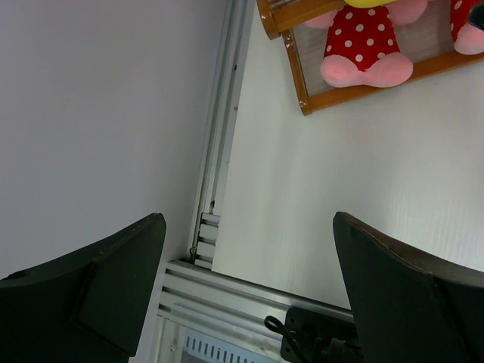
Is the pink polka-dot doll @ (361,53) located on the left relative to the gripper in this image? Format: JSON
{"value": false}
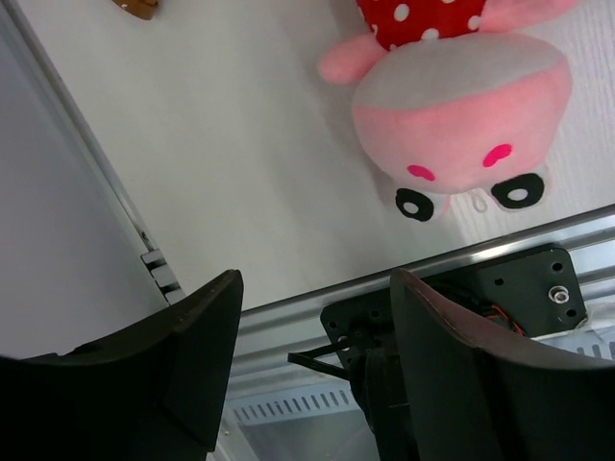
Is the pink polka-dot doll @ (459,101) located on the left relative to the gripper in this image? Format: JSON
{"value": false}
